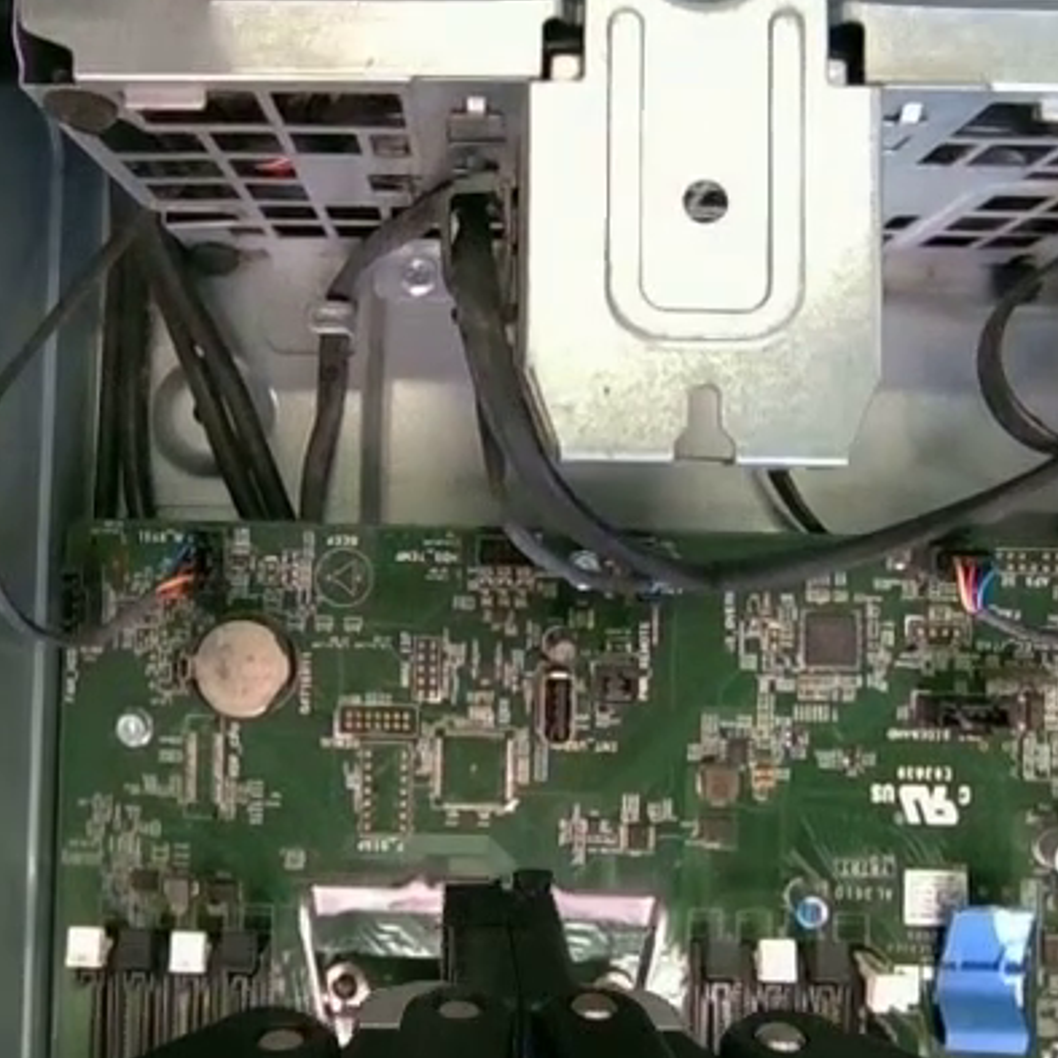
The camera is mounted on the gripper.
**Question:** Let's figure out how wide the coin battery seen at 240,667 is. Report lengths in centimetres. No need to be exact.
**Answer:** The real-world width of the coin battery seen at 240,667 is close to 2 centimetres.

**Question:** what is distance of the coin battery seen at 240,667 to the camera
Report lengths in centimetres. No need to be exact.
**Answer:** The estimated depth of the coin battery seen at 240,667 from the camera is 22 centimetres.

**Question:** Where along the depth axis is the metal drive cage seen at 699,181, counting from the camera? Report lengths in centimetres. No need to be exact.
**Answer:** Relative to the camera, the metal drive cage seen at 699,181 sits at a depth of 14 centimetres.

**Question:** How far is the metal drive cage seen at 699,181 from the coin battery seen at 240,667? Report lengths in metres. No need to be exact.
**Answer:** Taking depth into account, the metal drive cage seen at 699,181 and the coin battery seen at 240,667 are 0.13 metres apart.

